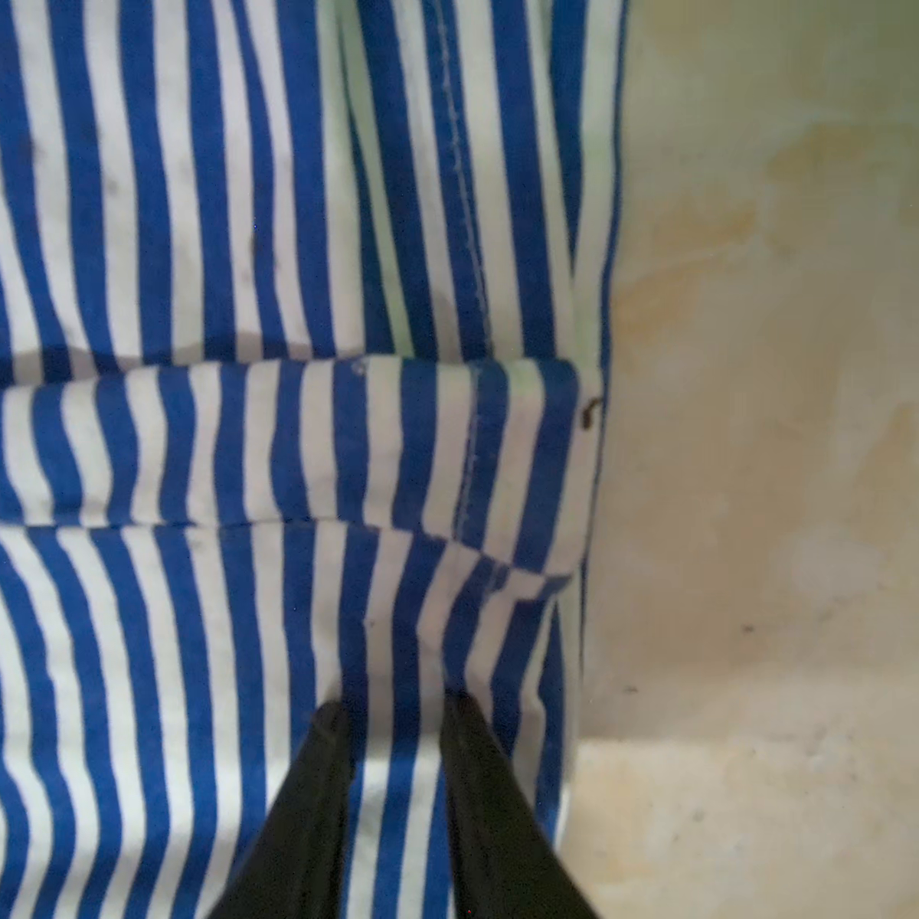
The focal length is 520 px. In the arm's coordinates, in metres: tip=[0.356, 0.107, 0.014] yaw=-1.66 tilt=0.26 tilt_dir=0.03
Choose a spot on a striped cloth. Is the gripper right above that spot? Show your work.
Striped cloth: pixel (127, 301)
Spot straight below the gripper: (386, 743)
Offset right in the picture ≈ -0.040 m
Offset up in the picture ≈ 0.074 m
Picture right, in the arm's axes = (cos(yaw), sin(yaw)) = (cos(-1.66), sin(-1.66)) = (-0.089, -0.996)
Picture up, in the arm's axes = (-sin(yaw), cos(yaw)) = (0.996, -0.089)
Move = offset right × picture right + offset up × picture up = -0.040 × (-0.089, -0.996) + 0.074 × (0.996, -0.089) = (0.077, 0.033) m
Goal = tip + move = (0.356, 0.107) + (0.077, 0.033) = (0.433, 0.140) m
Length of the move = √(0.077² + 0.033²) = 0.084 m
Lined up (within 0.02 m)? 0.084 ≥ 0.02, so no
